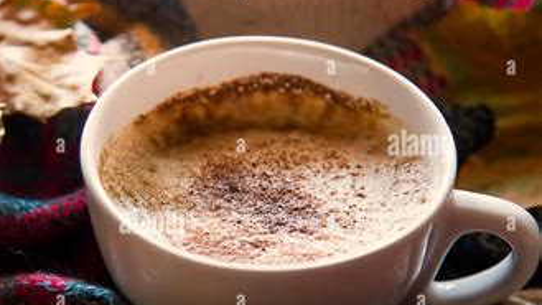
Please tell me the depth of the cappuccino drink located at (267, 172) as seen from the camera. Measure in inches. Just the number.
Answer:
20.8
